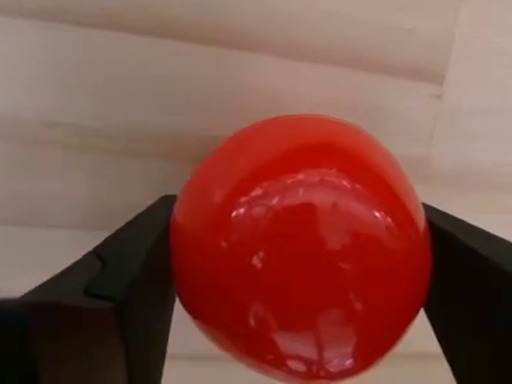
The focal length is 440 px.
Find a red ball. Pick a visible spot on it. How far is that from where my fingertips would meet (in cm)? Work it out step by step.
Where the fingertips would meet: pixel (297, 220), depth ≈ 10.9 cm
Red ball: pixel (301, 247), depth ≈ 7.8 cm
Forward = object depth − fingertip depth = 7.8 − 10.9 = -3.1 cm
Right of the fingertips ≈ -0.2 cm
Down from the fingertips ≈ -0.1 cm
Straight-line distance = √(forward² + right² + down²) = √((-3.1)² + (-0.2)² + (-0.1)²) = 3.1 cm
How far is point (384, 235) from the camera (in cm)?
7.9
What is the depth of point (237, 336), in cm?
8.1
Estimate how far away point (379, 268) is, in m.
0.079
